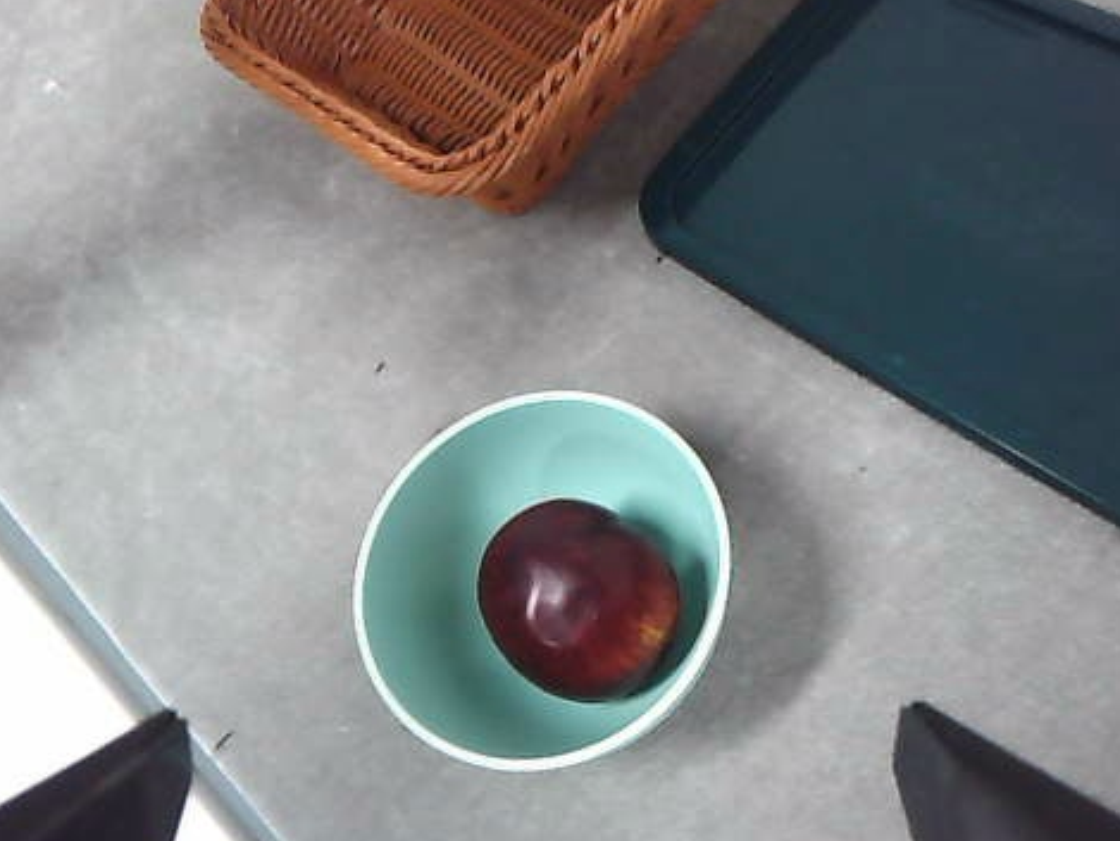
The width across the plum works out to 6.4 cm.
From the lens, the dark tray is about 37.8 cm away.
